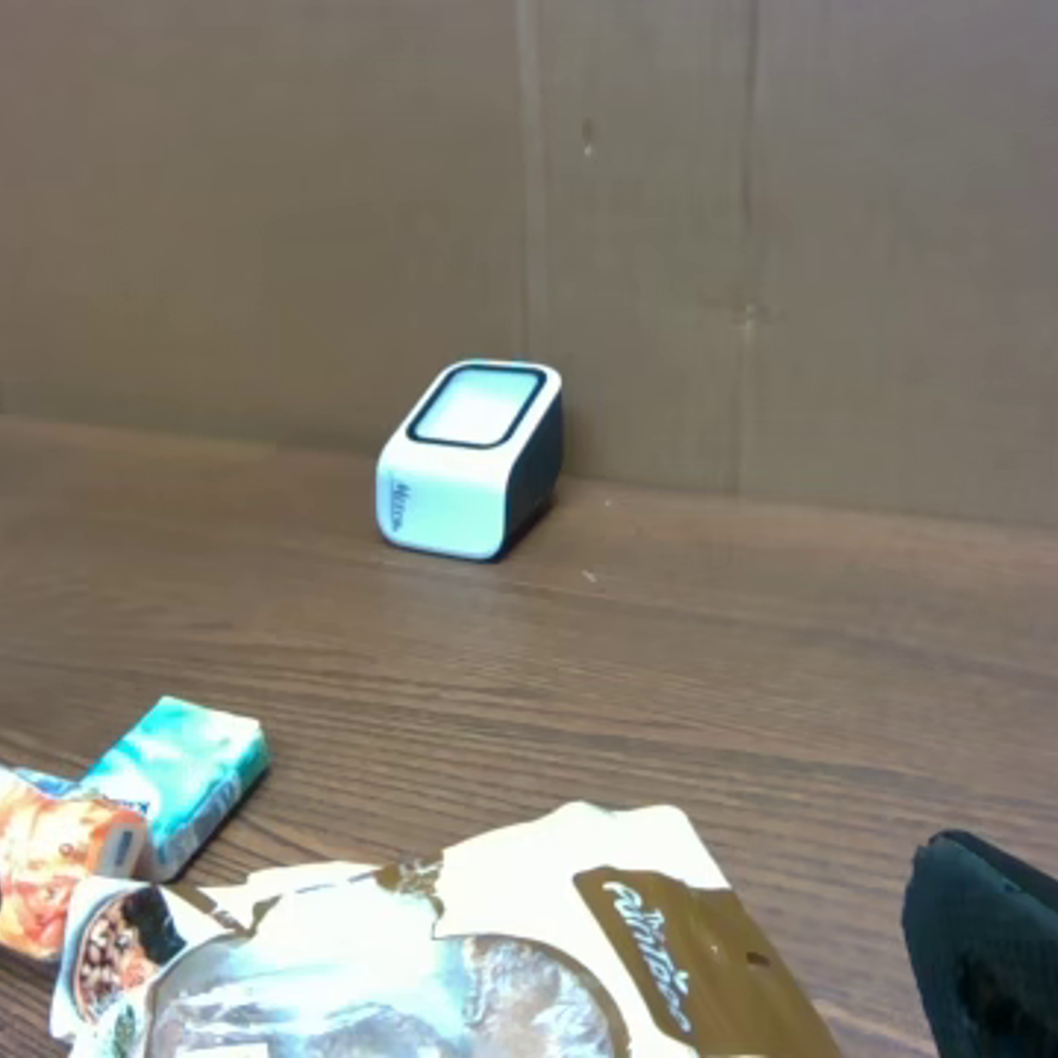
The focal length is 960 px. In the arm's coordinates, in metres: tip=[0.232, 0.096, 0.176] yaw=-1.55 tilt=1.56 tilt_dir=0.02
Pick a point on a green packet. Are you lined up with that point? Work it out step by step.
Green packet: pixel (186, 762)
Spot straight below the gripper: below the image
Offset right in the image ≈ -0.120 m
Offset up in the image ≈ 0.230 m
Image right, in the arm's axes = (cos(yaw), sin(yaw)) = (cos(-1.55), sin(-1.55)) = (0.021, -1.000)
Image up, in the arm's axes = (-sin(yaw), cos(yaw)) = (1.000, 0.021)
Move = offset right · image right + offset up · image up = -0.120 · (0.021, -1.000) + 0.230 · (1.000, 0.021) = (0.227, 0.125) m
Target = tip + move = (0.232, 0.096) + (0.227, 0.125) = (0.459, 0.221) m
Length of the move = √(0.227² + 0.125²) = 0.259 m
Lined up (within 0.02 m)? 0.259 ≥ 0.02, so no
